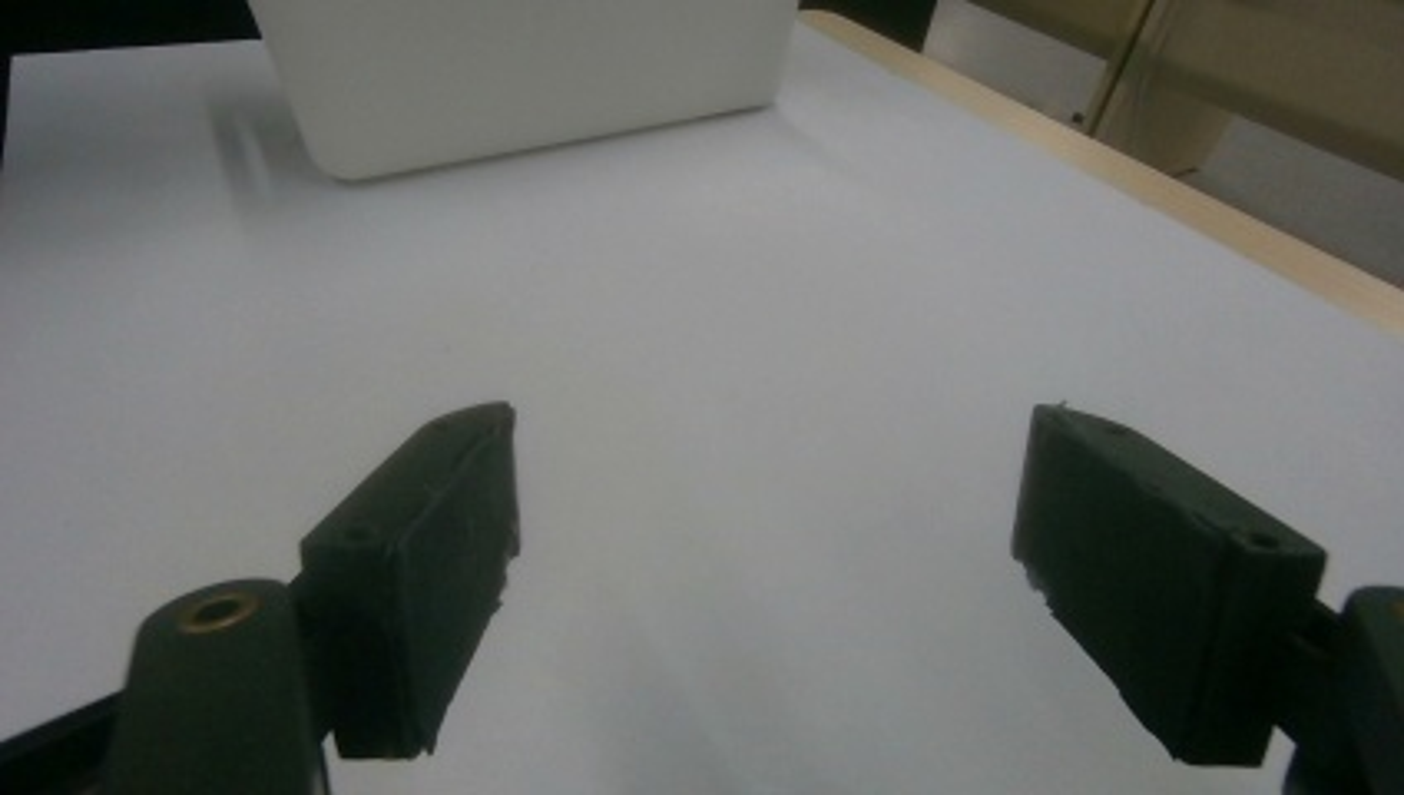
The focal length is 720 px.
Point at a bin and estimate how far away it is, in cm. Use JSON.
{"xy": [521, 77], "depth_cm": 33.8}
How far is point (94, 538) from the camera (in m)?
0.197
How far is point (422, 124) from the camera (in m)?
0.330
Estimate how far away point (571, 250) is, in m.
0.312
